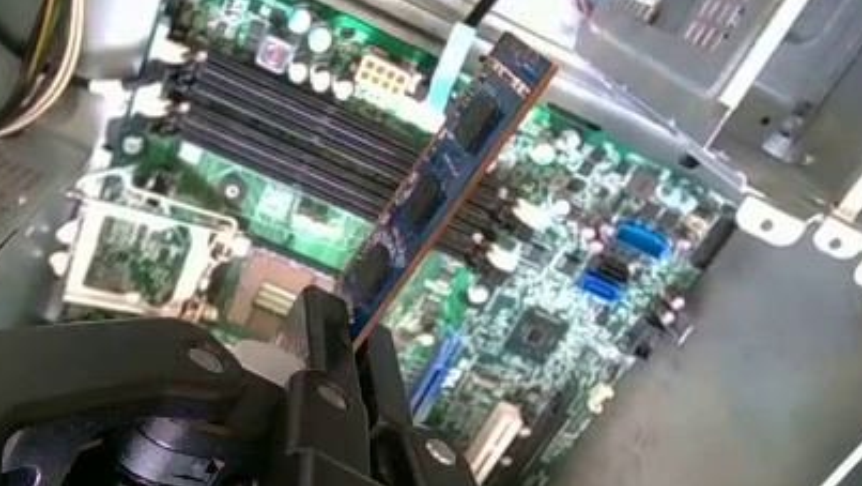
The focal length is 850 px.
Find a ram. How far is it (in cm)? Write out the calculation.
Position in the image: (450, 178)
Opposite edges: (351, 302), (532, 49)
Span in the image = sqrt((532 - 351)^2 + (302 - 49)^2) = 311 px
True span ≈ 5.6 cm
Depth = focal length * true span / span in the image = 850 * 5.6 / 311 = 15.3 cm
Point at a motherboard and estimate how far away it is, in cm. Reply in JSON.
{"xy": [578, 232], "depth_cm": 34.8}
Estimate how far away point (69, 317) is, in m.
0.378
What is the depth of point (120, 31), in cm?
32.5
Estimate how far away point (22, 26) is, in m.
0.325
